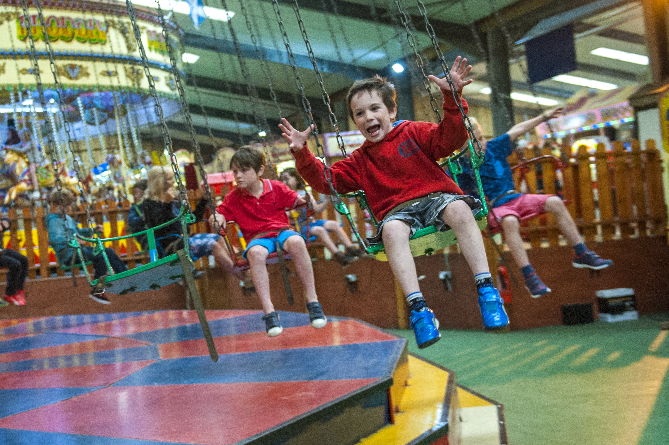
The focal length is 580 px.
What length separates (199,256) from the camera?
4.49m

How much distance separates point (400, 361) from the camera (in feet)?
9.16

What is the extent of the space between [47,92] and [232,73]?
9.65m

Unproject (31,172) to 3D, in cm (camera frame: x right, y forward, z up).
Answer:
(-496, 945, 82)

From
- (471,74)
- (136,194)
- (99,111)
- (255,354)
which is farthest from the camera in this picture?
(471,74)

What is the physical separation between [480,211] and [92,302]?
531 centimetres

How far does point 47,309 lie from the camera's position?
628 cm

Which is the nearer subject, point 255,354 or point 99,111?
point 255,354

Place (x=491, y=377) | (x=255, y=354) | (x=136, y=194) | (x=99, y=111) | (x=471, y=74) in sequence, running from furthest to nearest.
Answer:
(x=471, y=74) → (x=99, y=111) → (x=136, y=194) → (x=491, y=377) → (x=255, y=354)

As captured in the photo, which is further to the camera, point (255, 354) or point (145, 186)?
point (145, 186)

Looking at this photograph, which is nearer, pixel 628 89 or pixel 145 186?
pixel 145 186

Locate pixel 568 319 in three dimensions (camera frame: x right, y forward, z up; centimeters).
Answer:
(204, 505, -85)

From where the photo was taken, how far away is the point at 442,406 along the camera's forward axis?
8.46 ft

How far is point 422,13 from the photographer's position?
86.5 inches

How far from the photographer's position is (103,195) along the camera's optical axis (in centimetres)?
1001

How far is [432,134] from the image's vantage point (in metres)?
2.27

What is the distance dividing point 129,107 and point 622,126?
10.4m

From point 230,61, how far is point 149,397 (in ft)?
48.8

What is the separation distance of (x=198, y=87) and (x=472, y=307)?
53.4 feet

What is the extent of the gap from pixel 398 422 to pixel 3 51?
7936 millimetres

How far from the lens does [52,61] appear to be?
288cm

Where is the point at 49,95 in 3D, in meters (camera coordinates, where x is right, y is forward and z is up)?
(-4.53, 9.20, 2.02)

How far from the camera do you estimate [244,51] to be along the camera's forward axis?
15008mm
